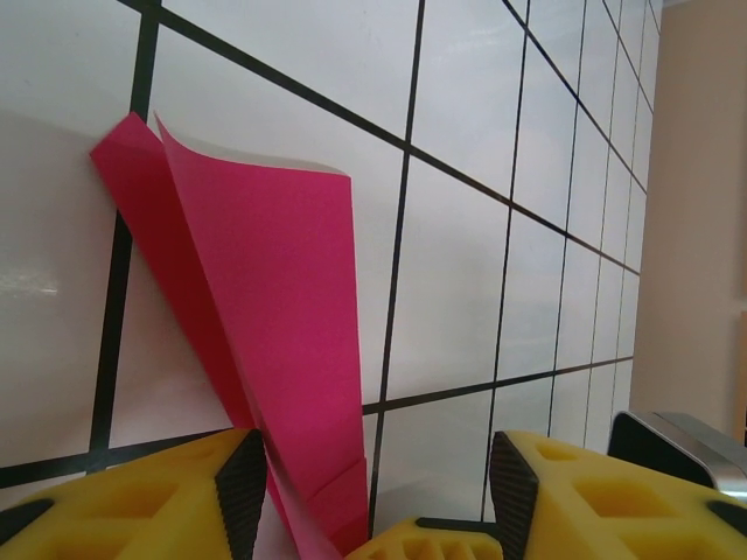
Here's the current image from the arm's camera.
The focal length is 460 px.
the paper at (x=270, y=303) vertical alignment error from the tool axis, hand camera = Up by 0.4 in
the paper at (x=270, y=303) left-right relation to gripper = Left
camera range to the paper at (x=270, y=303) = 5.1 in
